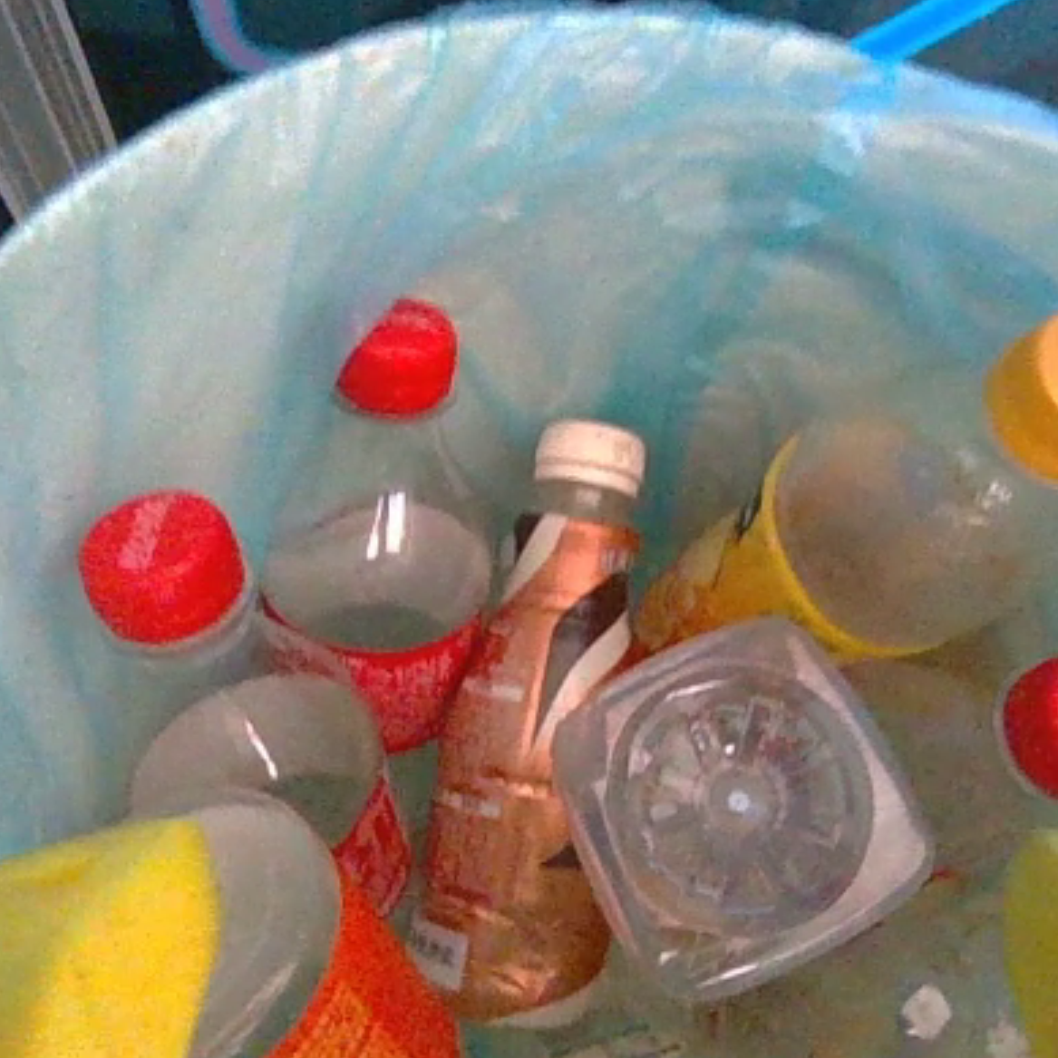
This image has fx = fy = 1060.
Prompt: Suppose a fan blew on the bin seen at (694, 224) from the side that faces away from the centre of the picture. Which way would it get pushed, right or left? Format: JSON
Response: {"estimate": "left"}

Prompt: Would the claim 'the plastic bottle seen at (896, 529) sits to the left of the red cap seen at (164, 569) from the camera's view' be accurate? Format: JSON
Response: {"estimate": "no"}

Prompt: Would a gripper nudging the bin seen at (694, 224) straight to the image's closest side edge push it left or right? Format: JSON
Response: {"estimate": "right"}

Prompt: Which side of the frame, left or right, would you cut away to lose the red cap seen at (164, 569) while keeping the plastic bottle seen at (896, 529)? Format: JSON
Response: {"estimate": "left"}

